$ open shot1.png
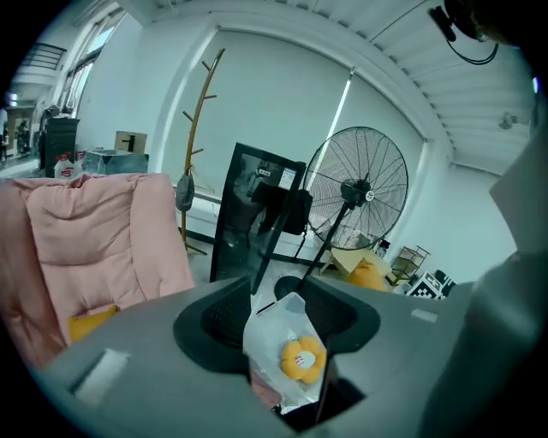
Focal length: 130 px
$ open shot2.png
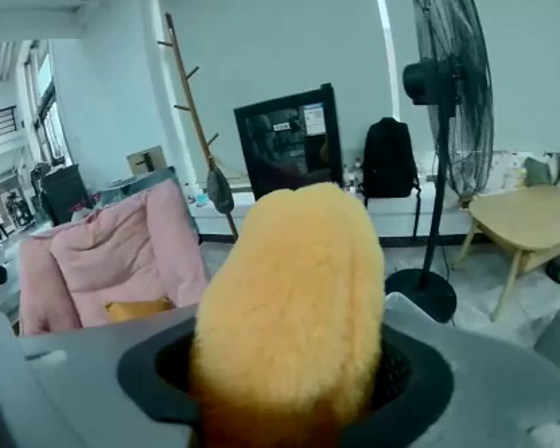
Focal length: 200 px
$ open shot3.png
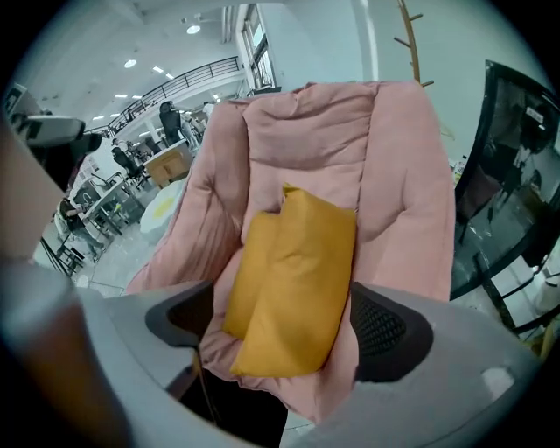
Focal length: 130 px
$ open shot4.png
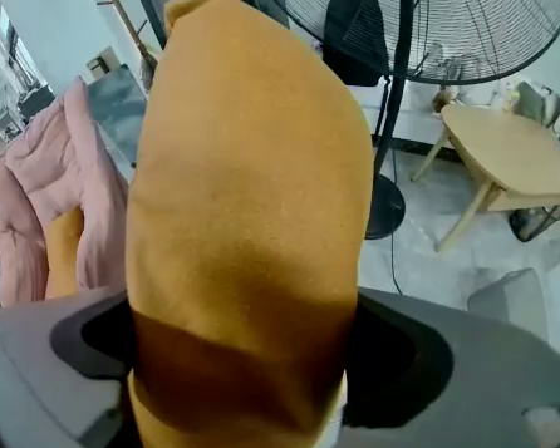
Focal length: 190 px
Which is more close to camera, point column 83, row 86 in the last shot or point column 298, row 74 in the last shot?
point column 298, row 74 in the last shot

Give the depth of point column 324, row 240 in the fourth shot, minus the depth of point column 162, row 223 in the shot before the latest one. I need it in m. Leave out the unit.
-0.963

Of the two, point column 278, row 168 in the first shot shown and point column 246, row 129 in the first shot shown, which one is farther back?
point column 246, row 129 in the first shot shown

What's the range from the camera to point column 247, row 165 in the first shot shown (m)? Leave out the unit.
0.613

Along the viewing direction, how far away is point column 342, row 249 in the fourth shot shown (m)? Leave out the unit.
0.082

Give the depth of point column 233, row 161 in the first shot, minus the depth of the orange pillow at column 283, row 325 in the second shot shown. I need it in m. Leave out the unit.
0.525

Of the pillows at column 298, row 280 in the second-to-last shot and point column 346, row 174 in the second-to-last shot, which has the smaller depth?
pillows at column 298, row 280 in the second-to-last shot

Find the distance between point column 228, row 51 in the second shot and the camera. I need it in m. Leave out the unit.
1.154

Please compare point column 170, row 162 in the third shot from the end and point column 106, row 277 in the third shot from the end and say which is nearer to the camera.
point column 106, row 277 in the third shot from the end

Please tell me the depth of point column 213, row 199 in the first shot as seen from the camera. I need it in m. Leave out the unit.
1.436

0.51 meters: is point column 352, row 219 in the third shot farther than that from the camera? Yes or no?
No.

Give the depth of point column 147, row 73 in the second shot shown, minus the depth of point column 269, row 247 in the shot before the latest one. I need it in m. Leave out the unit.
0.924

